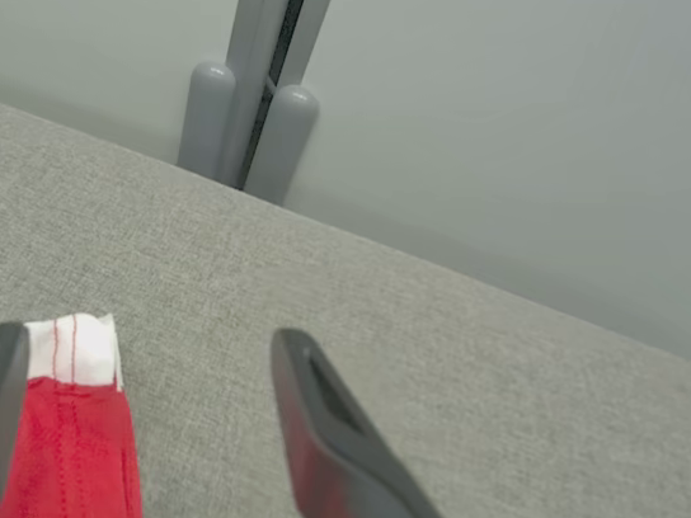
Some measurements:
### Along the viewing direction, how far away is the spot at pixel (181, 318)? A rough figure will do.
21 centimeters

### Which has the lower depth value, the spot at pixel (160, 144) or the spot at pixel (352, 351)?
the spot at pixel (352, 351)

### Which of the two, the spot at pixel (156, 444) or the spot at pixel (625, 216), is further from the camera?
the spot at pixel (625, 216)

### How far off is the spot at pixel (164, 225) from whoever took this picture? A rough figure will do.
24 centimeters

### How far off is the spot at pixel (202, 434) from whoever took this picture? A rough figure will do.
19 centimeters

